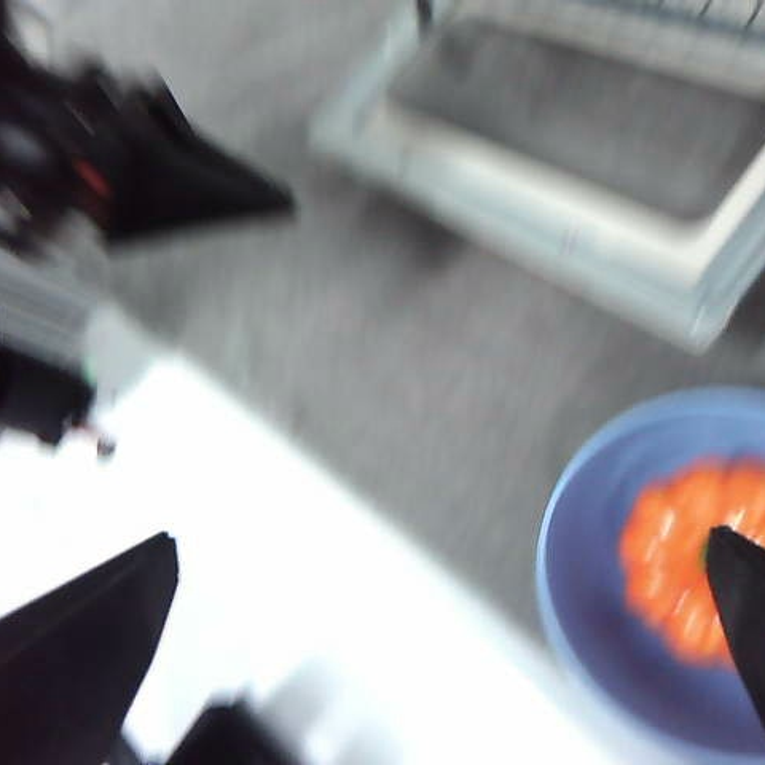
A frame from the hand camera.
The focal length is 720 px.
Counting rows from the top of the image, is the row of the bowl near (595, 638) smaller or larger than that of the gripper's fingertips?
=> Larger.
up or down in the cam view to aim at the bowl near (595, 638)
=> Down.
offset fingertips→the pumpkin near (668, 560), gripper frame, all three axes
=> 8.5cm right / 9.0cm down / 12.5cm forward.
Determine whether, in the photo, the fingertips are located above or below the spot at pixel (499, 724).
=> Above.
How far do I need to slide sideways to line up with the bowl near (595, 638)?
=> 6.2cm right.
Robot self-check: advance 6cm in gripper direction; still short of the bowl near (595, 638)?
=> Yes.
